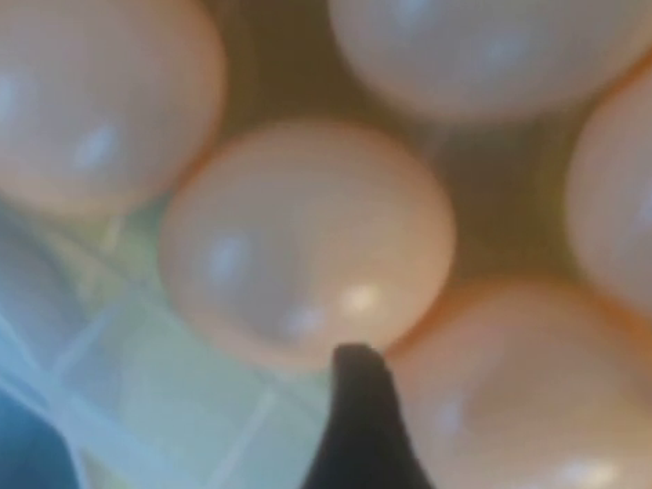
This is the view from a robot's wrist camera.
how wide the egg @ (308, 243) is? I need it in millimetres. Best guess: 46 mm.
camera to the egg @ (308, 243) distance pls
I need it in millimetres. 131 mm or so.
